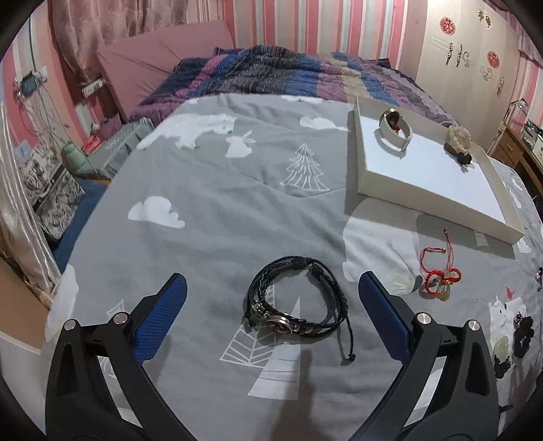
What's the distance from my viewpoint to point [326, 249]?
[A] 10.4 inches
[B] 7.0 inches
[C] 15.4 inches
[B]
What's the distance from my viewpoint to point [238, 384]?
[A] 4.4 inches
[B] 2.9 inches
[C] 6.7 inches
[A]
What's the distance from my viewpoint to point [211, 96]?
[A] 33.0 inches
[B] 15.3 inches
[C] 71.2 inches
[B]
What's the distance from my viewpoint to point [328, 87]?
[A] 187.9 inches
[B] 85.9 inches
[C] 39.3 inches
[C]
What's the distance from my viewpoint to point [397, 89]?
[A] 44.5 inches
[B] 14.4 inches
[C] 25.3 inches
[A]
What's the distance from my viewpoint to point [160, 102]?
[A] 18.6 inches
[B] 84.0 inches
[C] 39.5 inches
[C]
